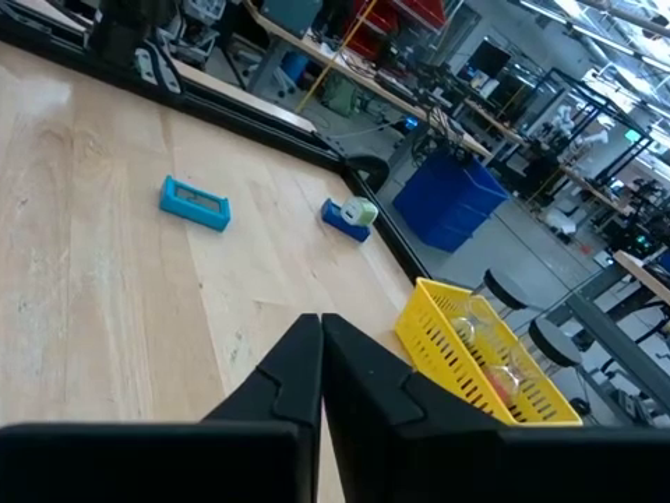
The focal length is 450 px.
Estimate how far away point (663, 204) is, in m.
4.083
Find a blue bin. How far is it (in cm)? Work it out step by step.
Pixel: (450, 196)
Opposite edges: (413, 234), (480, 163)
Apparent size = √((480 - 413)² + (234 - 163)²) = 98 px
Real size ≈ 63.4 cm
Distance from the camera = focal length · real size / apparent size = 450 · 63.4 / 98 = 291.1 cm
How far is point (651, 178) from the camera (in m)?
4.154
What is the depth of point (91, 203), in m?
0.347
